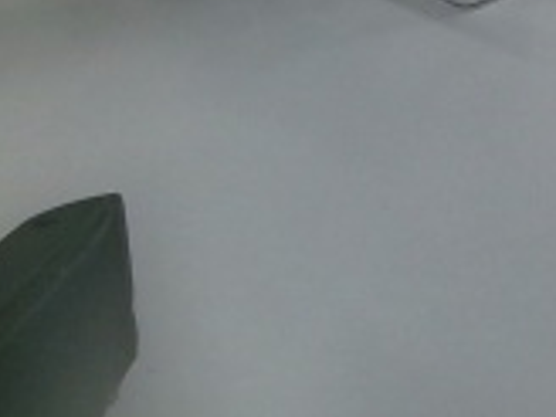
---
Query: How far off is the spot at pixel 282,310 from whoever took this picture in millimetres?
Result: 212
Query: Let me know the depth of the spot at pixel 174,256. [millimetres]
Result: 237
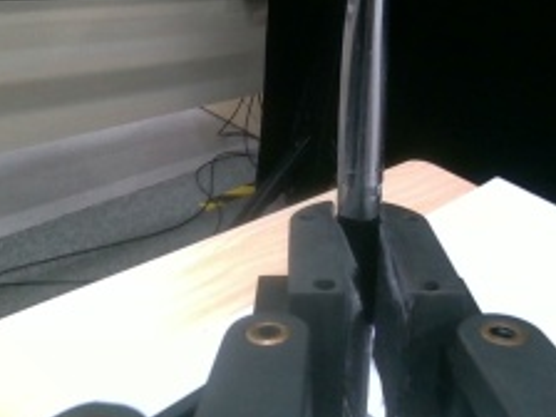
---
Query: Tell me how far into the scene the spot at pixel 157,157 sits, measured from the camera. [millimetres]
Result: 1907
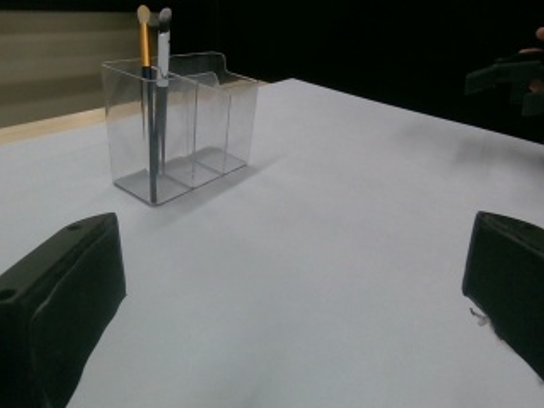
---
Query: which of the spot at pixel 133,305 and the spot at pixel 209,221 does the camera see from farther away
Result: spot at pixel 209,221
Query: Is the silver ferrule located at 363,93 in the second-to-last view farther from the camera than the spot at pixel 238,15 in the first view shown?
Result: no
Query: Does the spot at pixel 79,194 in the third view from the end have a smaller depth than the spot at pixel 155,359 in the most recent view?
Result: no
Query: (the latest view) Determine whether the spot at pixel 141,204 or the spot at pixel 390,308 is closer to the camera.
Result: spot at pixel 390,308
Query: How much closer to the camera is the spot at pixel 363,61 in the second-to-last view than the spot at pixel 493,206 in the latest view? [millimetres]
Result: 290
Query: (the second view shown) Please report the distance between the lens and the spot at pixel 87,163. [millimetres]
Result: 1756
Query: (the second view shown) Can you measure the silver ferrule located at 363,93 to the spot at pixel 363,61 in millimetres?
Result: 5
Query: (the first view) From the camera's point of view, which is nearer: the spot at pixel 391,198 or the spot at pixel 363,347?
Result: spot at pixel 363,347
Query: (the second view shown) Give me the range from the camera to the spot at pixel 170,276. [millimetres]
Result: 421
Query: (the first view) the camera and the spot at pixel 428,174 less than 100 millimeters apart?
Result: no
